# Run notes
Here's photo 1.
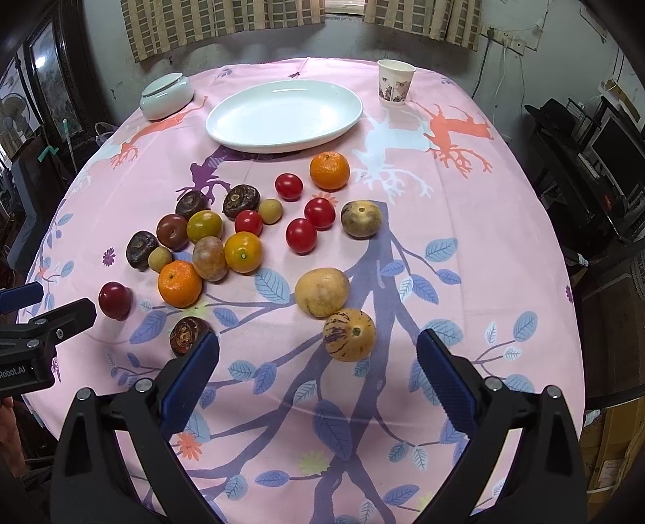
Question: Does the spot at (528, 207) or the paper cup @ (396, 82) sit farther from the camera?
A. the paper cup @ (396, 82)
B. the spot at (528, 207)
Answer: A.

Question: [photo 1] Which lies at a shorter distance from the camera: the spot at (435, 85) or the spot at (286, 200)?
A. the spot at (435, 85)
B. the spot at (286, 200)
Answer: B.

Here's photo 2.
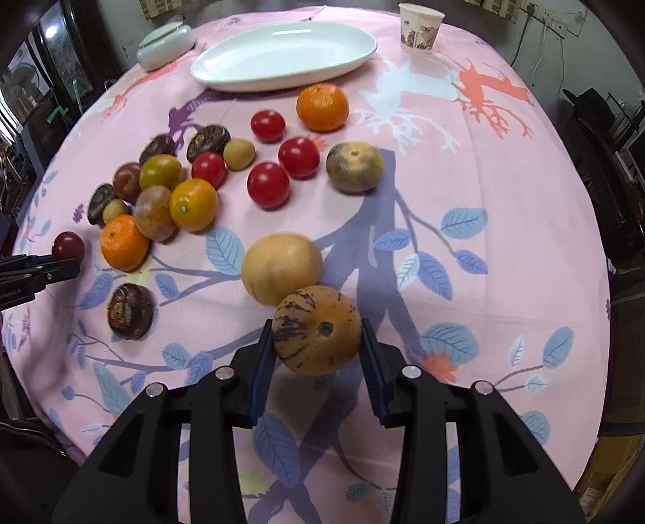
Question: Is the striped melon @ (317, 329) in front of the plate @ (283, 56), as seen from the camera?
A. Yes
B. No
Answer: A.

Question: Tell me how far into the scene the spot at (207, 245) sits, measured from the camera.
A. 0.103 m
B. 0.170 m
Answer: B.

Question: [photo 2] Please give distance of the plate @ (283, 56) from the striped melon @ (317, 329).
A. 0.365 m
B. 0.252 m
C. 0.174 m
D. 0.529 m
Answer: A.

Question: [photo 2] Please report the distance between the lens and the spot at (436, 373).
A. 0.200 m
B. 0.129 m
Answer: B.

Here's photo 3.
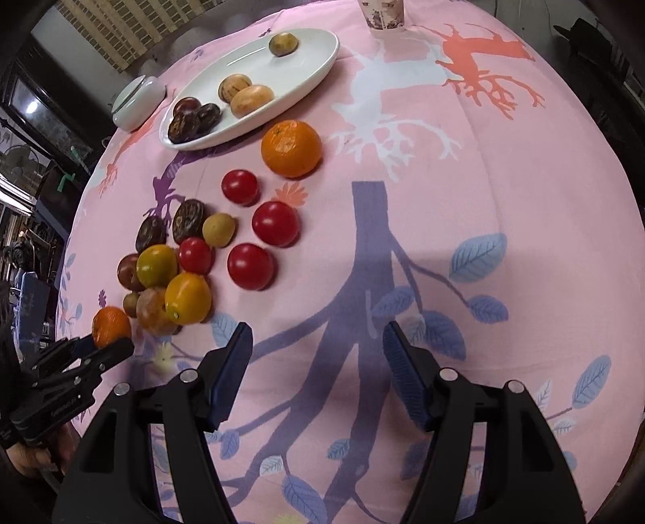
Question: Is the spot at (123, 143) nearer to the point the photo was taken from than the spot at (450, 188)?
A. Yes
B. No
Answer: B.

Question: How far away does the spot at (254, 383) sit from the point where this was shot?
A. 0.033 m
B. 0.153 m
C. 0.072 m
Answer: B.

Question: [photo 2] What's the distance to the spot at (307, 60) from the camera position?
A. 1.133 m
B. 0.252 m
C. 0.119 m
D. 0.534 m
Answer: B.

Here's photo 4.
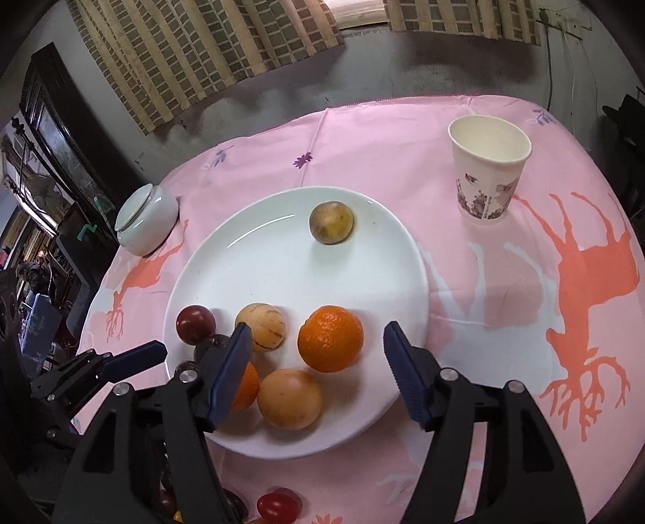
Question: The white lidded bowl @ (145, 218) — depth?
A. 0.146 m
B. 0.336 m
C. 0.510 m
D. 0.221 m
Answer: B.

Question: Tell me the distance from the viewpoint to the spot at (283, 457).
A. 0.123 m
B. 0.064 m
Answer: A.

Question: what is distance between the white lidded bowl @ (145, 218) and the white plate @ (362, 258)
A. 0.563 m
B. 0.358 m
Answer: B.

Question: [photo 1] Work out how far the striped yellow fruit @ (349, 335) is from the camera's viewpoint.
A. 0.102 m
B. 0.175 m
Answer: B.

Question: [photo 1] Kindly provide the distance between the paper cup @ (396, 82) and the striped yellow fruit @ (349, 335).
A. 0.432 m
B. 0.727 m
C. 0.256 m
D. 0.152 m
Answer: A.

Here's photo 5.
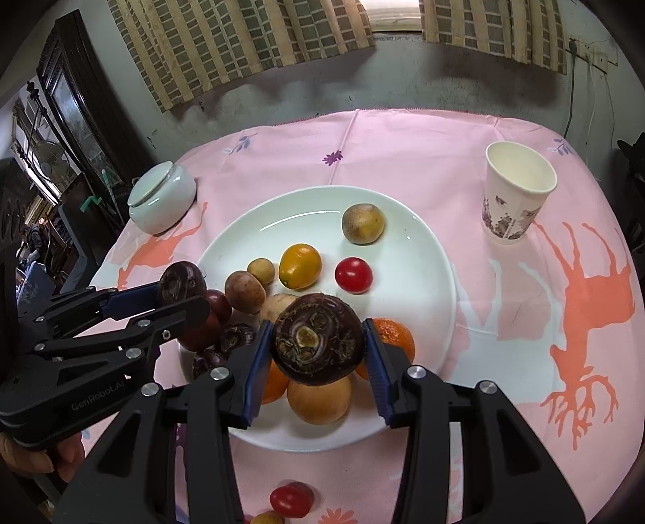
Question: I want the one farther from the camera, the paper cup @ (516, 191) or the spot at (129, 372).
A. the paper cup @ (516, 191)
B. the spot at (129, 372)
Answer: A.

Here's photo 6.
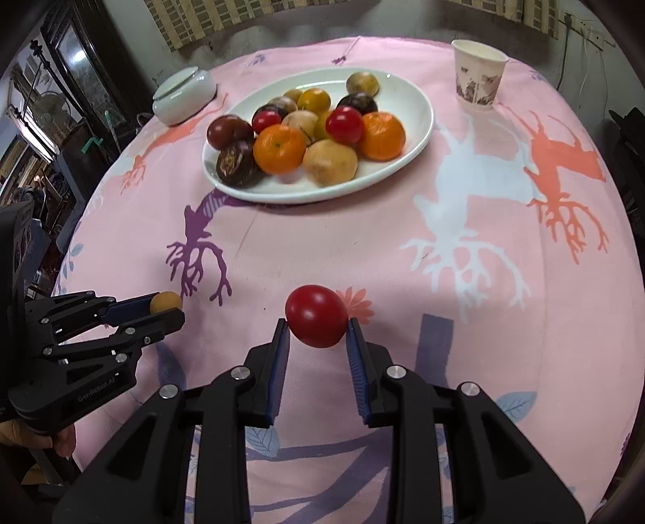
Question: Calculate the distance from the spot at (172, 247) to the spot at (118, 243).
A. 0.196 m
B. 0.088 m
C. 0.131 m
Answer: C.

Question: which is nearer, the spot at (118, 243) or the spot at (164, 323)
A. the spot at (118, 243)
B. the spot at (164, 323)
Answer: B.

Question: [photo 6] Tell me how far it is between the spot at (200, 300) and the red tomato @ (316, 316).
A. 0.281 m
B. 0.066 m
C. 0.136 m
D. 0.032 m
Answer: C.

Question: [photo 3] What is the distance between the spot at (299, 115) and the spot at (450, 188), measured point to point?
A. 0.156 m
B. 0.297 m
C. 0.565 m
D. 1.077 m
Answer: A.

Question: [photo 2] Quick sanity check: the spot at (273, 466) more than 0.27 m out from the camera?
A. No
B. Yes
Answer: A.

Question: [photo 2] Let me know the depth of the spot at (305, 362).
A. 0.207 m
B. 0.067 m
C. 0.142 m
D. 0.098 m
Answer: D.

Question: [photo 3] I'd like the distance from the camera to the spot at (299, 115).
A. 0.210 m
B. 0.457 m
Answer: A.

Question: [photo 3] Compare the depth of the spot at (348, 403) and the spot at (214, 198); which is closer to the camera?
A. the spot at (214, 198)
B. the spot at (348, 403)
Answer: B.

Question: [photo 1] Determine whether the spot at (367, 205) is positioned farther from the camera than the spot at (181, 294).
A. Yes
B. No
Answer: A.

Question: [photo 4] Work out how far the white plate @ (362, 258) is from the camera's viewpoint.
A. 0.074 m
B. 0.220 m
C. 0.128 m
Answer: B.

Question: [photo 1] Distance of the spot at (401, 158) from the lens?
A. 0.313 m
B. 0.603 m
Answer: A.

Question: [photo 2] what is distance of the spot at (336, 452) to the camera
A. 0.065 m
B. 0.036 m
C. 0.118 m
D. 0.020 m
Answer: C.

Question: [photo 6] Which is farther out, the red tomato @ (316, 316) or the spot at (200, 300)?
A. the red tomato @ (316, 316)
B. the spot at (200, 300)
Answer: B.

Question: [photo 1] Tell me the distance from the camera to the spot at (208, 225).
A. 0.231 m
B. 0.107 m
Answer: A.

